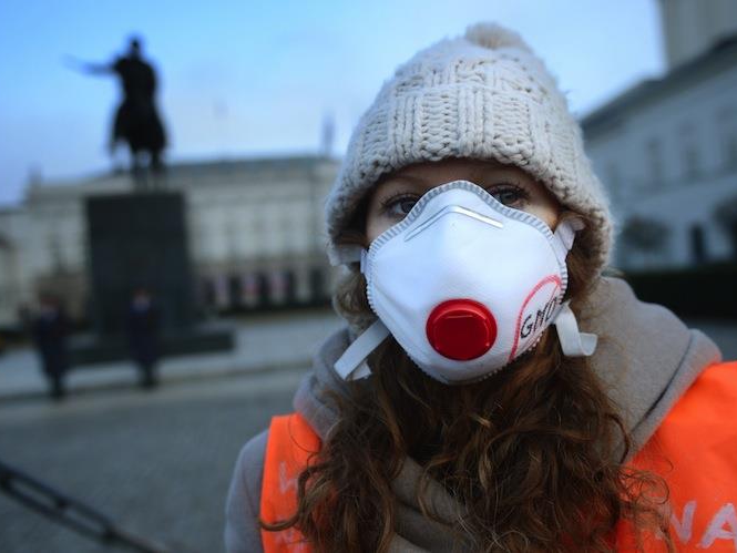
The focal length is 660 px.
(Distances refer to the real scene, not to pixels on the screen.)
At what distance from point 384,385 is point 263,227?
59.2 metres

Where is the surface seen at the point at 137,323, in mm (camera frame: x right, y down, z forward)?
(-3503, 709, 10139)

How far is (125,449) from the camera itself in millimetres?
6237

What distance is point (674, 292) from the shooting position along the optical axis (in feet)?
57.9

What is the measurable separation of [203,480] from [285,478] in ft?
13.3

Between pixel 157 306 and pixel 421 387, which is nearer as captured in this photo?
pixel 421 387

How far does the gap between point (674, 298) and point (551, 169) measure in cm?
1840

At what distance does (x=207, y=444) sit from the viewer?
607cm

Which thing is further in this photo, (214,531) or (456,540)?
(214,531)

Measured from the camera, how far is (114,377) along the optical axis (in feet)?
35.8

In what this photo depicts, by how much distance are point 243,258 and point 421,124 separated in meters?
60.5

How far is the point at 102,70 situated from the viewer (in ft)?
41.7

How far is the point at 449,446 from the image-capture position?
112cm

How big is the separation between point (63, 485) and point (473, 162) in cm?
508

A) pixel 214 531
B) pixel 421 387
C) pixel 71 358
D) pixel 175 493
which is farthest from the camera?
pixel 71 358

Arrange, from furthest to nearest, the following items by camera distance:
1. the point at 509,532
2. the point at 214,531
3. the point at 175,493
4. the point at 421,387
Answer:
the point at 175,493, the point at 214,531, the point at 421,387, the point at 509,532

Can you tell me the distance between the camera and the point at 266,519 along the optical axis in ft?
3.93

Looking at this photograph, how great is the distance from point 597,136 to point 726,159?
1057 cm

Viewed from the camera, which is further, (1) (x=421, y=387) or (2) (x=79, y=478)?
(2) (x=79, y=478)

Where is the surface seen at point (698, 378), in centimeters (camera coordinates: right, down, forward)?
(62, 19, 120)

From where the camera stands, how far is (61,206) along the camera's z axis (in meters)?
55.7

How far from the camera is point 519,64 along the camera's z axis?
4.12ft

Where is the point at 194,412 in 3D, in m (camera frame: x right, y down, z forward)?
(-2.03, 1.59, 7.76)
